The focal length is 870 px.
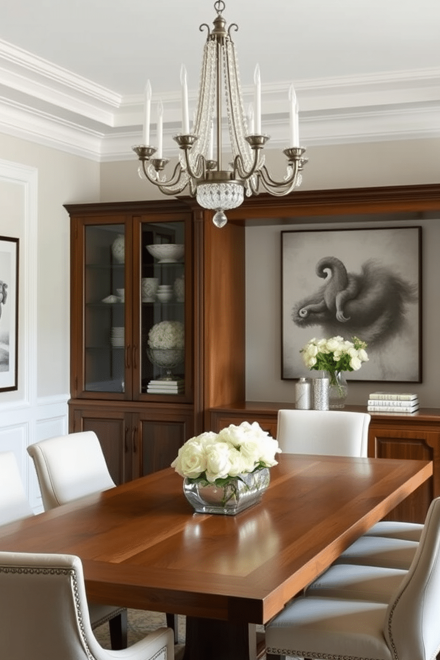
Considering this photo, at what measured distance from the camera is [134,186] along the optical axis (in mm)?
5970

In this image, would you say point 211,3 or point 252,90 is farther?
point 252,90

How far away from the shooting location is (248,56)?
460cm

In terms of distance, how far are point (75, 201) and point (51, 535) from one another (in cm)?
358

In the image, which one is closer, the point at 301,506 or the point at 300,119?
the point at 301,506

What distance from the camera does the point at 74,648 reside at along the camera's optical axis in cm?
185

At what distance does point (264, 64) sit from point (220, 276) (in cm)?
133

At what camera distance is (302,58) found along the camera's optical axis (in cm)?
459

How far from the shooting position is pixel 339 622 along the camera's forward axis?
99.9 inches

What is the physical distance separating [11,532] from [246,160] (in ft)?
4.56

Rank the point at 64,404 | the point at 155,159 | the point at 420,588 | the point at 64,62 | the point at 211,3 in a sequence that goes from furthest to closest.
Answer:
1. the point at 64,404
2. the point at 64,62
3. the point at 211,3
4. the point at 155,159
5. the point at 420,588

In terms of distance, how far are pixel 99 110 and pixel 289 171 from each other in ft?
9.58

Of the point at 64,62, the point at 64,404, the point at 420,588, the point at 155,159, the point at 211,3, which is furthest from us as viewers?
the point at 64,404

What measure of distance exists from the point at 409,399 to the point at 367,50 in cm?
192

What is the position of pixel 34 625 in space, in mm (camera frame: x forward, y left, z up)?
(1847, 392, -625)

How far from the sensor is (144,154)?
2.82 metres

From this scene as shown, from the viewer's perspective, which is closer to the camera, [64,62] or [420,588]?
[420,588]

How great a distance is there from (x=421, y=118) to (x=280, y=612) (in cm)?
346

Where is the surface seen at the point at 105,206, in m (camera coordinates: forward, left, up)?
(5.56, 0.73, 0.79)

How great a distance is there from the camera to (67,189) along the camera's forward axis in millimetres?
5705

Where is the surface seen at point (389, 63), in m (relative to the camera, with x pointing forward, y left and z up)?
(4.68, -0.91, 1.44)

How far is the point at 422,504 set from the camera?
4787 millimetres

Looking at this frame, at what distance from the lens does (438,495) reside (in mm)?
4751
